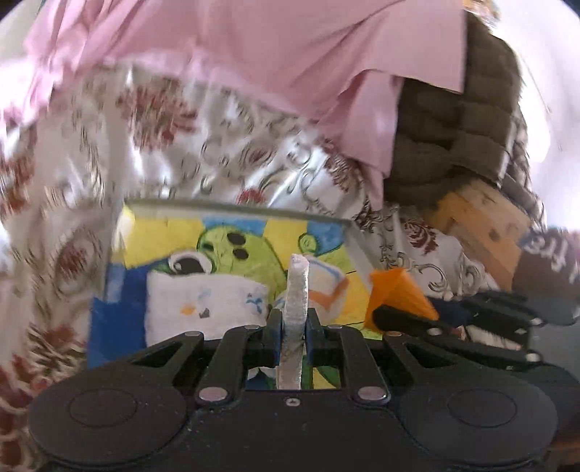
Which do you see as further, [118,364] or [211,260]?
[211,260]

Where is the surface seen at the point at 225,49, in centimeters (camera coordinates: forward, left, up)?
(56.3, 18.3, 54.0)

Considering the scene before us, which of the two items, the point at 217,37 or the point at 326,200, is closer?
the point at 326,200

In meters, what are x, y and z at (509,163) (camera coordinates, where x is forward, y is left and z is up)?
(0.567, -0.618, 0.253)

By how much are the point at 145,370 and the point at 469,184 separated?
0.728 meters

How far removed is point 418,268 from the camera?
465 millimetres

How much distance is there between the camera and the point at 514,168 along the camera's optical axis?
572 millimetres

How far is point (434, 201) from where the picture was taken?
61.7 cm

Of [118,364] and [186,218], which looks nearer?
[118,364]

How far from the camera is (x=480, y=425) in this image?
3.9 cm

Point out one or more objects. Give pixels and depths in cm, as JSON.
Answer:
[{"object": "floral bedspread", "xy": [181, 145], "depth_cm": 36.4}]

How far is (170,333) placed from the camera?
0.675ft

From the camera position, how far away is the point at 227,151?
399 millimetres

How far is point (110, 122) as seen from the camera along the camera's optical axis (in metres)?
0.306

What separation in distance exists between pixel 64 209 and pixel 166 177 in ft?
0.502

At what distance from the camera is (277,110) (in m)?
0.511

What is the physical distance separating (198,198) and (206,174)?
0.137 ft

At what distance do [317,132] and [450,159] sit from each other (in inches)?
12.46
